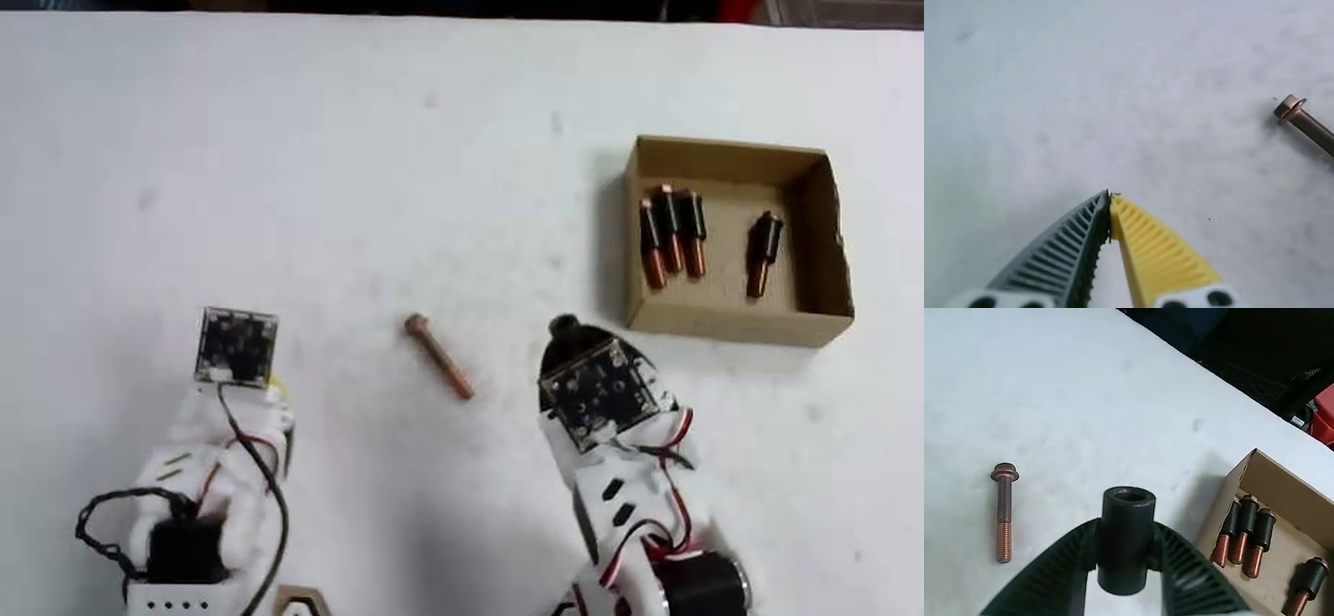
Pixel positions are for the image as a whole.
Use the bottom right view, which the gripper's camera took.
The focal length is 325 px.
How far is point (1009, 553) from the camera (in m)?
0.223
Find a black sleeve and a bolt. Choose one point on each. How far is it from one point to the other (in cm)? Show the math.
Black sleeve: at (1125, 539), depth ≈ 11.8 cm
Bolt: at (1004, 511), depth ≈ 23.4 cm
Gap across the image ≈ 8.9 cm
Depth gap = 23.4 - 11.8 = 11.6 cm
Distance = √(gap across the image² + depth gap²) = √(8.9² + 11.6²) = 14.6 cm
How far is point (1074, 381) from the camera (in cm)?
36.6
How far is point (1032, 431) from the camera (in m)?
0.305
